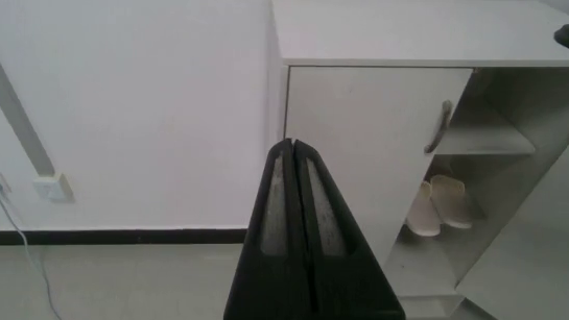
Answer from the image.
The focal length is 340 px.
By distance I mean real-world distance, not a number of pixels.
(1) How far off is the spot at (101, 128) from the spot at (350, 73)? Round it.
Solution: 26 inches
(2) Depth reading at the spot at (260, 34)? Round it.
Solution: 29 inches
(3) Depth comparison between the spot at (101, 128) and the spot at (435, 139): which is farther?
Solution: The spot at (101, 128)
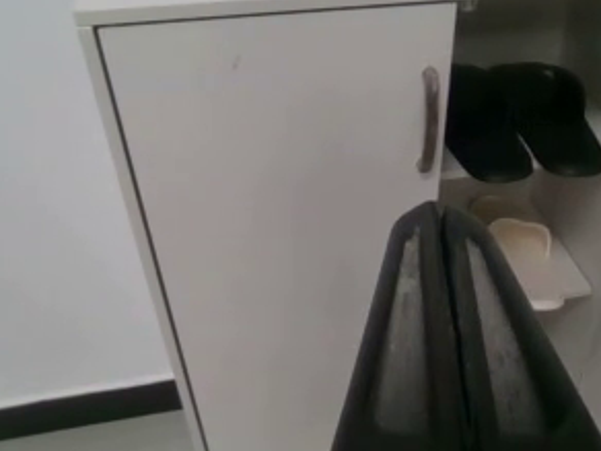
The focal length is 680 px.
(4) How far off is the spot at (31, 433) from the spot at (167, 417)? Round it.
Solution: 8 inches
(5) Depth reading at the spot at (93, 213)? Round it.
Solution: 36 inches
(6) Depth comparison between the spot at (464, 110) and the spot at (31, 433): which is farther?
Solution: The spot at (31, 433)
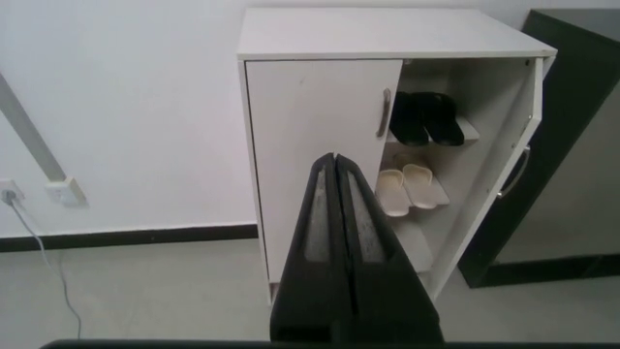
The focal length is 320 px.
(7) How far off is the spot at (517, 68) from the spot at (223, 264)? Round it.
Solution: 40 inches
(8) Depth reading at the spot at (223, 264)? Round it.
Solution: 45 inches
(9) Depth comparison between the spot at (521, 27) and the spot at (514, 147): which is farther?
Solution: The spot at (521, 27)
